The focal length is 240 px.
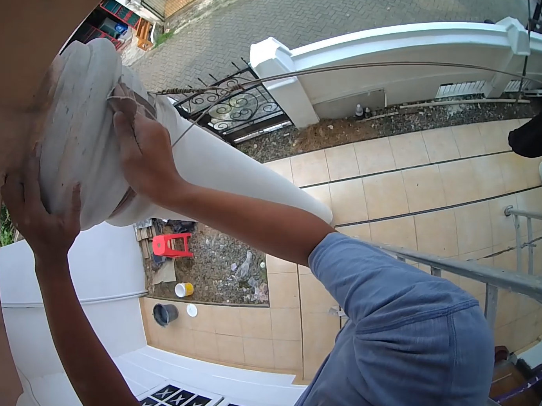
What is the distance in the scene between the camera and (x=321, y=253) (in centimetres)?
31.4

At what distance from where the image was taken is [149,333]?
319.0cm

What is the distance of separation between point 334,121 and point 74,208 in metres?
2.777

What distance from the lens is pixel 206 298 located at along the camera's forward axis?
318.2 centimetres

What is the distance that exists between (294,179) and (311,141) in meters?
0.502

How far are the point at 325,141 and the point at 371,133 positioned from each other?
56.0 centimetres

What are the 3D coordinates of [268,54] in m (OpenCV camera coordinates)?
(0.009, -1.135, 1.581)

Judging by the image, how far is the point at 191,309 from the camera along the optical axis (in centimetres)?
303.3

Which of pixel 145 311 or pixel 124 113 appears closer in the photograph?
pixel 124 113

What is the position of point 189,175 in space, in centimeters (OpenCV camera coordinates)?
(-15.7, -5.4, 44.8)

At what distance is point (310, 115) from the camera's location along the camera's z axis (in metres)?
2.438

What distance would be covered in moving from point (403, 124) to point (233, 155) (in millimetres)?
2606

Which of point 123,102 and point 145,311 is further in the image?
point 145,311

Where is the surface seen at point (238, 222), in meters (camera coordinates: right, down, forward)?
(-0.040, 0.023, 0.287)

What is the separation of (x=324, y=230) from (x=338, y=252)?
0.171 feet

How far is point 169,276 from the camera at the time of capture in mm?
3358

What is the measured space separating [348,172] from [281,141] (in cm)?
95.4

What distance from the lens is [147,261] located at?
365.3cm

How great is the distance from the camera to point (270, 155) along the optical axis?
2.981 m

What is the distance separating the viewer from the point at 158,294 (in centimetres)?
342.4

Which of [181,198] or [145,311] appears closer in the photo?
[181,198]
